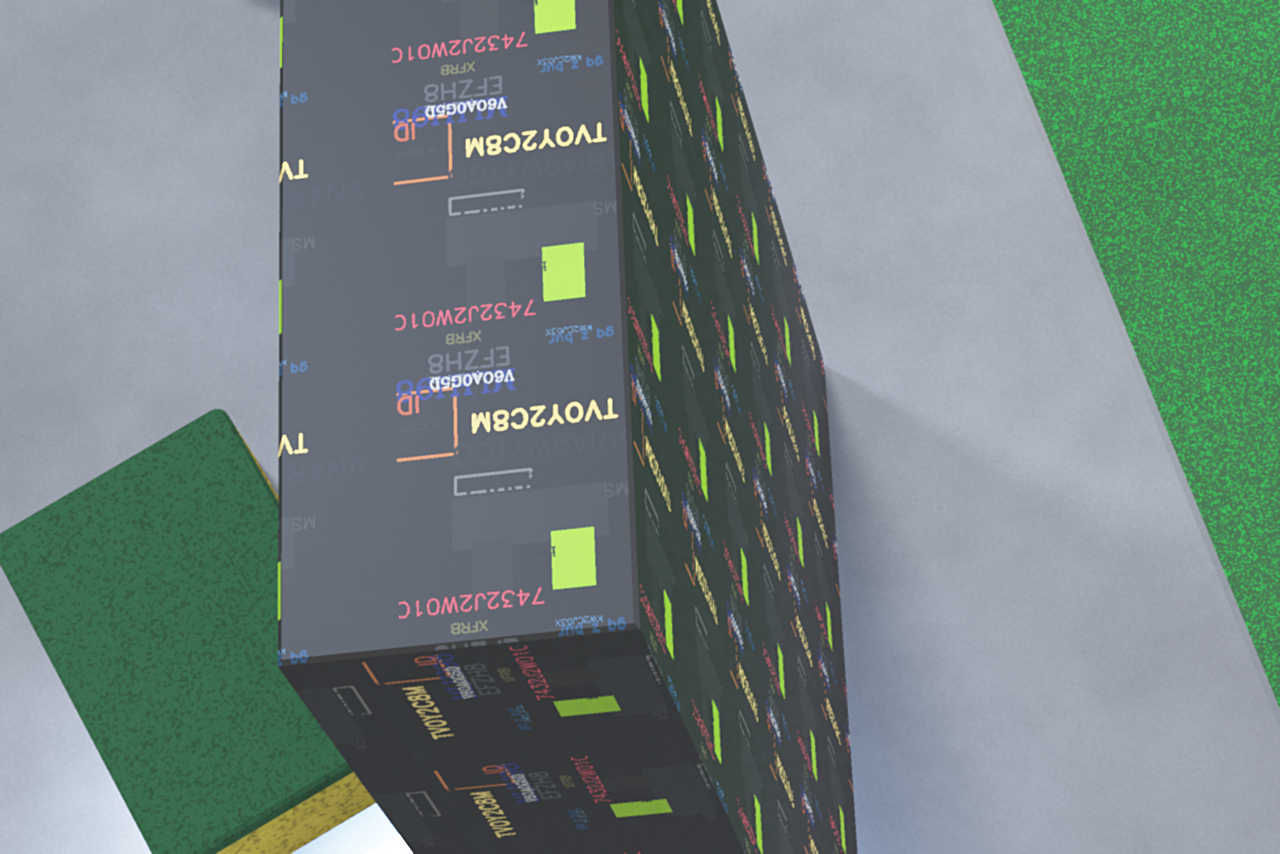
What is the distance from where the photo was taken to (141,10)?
101.9cm

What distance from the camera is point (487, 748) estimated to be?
2.020 ft

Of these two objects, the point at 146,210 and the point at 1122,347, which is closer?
the point at 1122,347

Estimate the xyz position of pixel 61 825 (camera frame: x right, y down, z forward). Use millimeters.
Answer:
(-144, 99, 920)

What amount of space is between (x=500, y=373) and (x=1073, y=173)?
1.26 meters

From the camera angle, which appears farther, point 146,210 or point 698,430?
point 146,210

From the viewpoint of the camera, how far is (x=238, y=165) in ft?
3.26

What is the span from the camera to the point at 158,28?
1.02m

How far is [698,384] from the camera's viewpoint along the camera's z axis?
677 millimetres

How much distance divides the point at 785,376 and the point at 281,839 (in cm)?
17.3

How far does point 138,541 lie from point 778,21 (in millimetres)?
220

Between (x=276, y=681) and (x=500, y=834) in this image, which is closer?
(x=500, y=834)

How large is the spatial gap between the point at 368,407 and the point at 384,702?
0.05 m

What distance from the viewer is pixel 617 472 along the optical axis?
22.94 inches

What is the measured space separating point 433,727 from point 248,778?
0.29 meters

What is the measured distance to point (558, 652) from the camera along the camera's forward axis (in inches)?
22.79

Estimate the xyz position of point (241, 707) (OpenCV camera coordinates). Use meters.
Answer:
(-0.096, 0.068, 0.892)

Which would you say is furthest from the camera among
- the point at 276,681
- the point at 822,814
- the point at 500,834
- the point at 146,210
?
the point at 146,210

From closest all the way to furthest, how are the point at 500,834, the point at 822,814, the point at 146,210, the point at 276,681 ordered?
1. the point at 500,834
2. the point at 822,814
3. the point at 276,681
4. the point at 146,210

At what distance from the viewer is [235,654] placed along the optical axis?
898mm

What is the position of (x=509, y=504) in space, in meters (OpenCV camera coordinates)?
(-0.021, 0.012, 0.584)

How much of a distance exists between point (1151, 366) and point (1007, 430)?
87.2 centimetres

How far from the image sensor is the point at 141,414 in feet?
3.17
